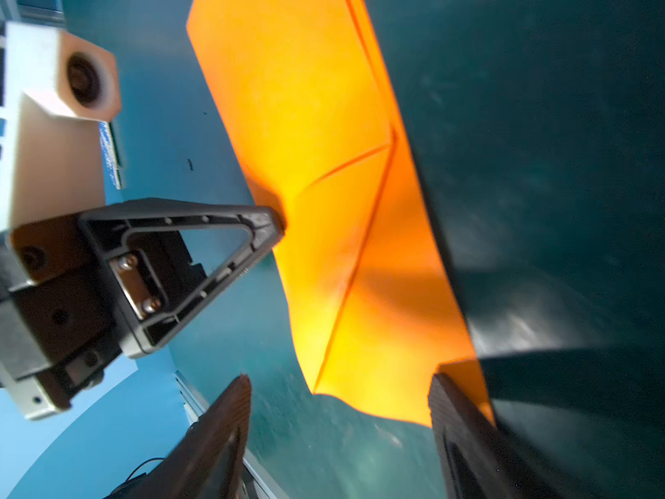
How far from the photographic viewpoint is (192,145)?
182 millimetres

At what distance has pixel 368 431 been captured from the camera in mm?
127

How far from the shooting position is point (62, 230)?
0.115 metres

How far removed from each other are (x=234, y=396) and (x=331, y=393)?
0.222 feet

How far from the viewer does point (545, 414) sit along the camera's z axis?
6.9 cm

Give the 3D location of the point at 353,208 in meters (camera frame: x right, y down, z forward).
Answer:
(0.007, -0.013, 0.093)

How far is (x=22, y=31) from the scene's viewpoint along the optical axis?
104mm

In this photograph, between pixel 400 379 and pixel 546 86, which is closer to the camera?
pixel 546 86

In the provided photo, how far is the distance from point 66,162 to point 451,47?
153mm

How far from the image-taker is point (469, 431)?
0.241 feet

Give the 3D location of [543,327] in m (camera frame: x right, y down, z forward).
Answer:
(0.048, 0.016, 0.063)

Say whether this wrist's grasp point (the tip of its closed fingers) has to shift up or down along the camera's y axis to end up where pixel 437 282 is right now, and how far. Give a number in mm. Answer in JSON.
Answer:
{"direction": "up", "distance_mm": 36}

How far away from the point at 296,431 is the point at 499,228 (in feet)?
0.585

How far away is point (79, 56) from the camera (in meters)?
0.114

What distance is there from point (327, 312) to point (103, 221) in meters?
0.101

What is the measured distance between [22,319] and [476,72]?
6.20 inches

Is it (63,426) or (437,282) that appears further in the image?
(63,426)

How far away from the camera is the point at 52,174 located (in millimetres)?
115

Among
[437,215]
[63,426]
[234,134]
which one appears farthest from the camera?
[63,426]

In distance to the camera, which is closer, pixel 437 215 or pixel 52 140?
pixel 437 215

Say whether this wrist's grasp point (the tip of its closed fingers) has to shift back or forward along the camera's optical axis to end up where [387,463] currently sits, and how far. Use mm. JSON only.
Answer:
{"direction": "forward", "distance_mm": 25}

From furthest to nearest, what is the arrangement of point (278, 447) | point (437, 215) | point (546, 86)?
1. point (278, 447)
2. point (437, 215)
3. point (546, 86)

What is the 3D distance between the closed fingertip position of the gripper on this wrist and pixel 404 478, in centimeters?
5.3

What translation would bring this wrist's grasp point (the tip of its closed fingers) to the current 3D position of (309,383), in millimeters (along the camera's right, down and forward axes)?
(-13, 21, 53)

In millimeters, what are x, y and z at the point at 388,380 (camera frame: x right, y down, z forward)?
(21, 46, 107)

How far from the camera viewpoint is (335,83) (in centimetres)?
8.3

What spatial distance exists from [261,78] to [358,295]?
0.088 metres
